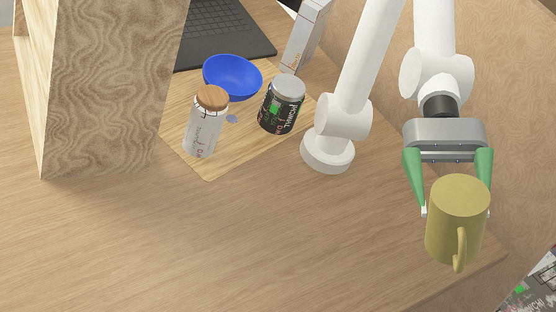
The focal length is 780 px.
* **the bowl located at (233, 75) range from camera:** 1.64 meters
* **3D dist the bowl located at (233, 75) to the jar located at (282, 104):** 0.18 meters
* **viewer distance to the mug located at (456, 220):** 0.96 meters
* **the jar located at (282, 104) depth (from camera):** 1.51 meters
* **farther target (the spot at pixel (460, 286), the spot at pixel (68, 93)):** The spot at pixel (460, 286)
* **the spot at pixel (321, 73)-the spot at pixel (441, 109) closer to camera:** The spot at pixel (441, 109)
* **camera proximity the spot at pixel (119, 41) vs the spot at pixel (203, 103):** The spot at pixel (119, 41)
